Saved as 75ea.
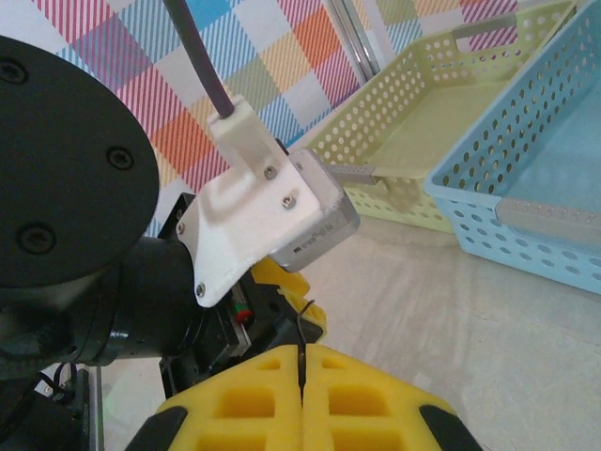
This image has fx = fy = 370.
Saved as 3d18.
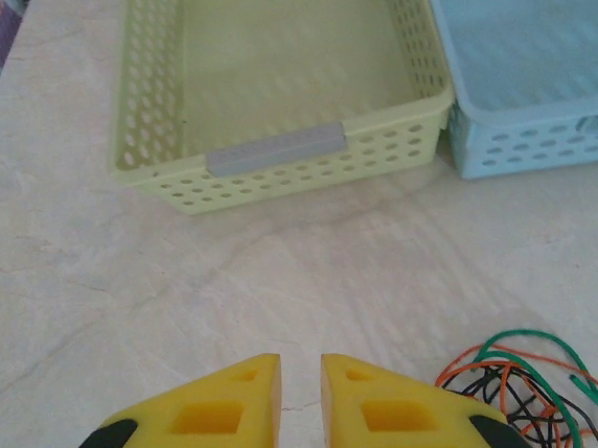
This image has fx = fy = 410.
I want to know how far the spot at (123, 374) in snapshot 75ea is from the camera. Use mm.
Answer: 452
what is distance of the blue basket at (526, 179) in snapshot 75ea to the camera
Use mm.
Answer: 341
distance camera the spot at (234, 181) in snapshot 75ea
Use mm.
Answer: 166
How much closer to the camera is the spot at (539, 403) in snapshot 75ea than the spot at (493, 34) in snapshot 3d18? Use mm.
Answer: 98
